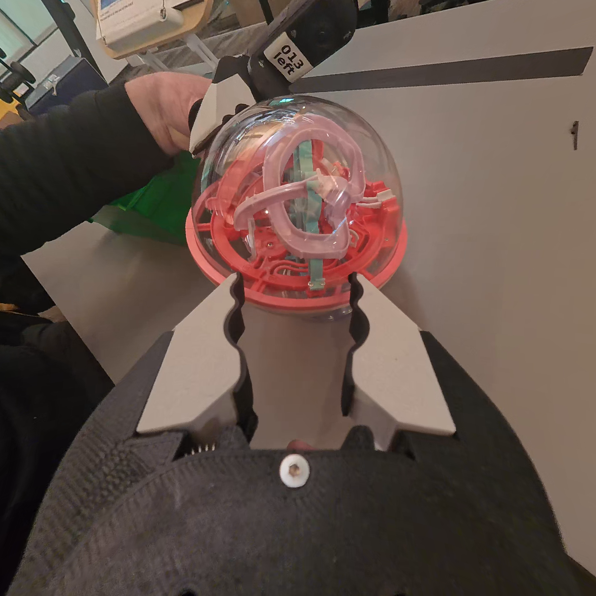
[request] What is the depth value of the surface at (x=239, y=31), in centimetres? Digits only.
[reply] 294.8
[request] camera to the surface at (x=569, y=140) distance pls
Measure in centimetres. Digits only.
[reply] 24.3
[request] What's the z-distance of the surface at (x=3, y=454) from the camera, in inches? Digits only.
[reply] 9.9
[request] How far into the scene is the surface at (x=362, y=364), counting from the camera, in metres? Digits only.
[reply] 0.078
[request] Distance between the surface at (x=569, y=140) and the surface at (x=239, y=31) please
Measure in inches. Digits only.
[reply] 162.9
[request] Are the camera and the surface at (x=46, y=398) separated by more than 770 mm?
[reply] no
